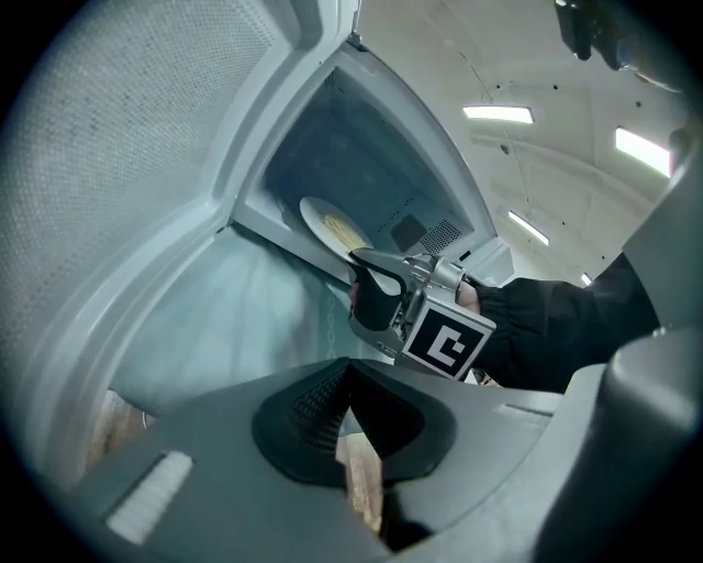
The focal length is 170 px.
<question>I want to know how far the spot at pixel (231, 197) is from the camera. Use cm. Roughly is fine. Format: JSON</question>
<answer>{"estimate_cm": 14}</answer>
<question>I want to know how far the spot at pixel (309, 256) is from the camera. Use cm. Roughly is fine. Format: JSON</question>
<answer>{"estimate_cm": 23}</answer>
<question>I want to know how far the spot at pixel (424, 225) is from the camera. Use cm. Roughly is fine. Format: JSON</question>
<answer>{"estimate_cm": 31}</answer>
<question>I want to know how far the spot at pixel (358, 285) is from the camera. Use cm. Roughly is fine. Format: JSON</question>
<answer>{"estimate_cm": 19}</answer>
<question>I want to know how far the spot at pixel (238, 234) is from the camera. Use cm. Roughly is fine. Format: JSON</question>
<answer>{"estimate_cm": 19}</answer>
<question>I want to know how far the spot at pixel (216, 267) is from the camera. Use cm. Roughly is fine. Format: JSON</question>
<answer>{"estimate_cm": 15}</answer>
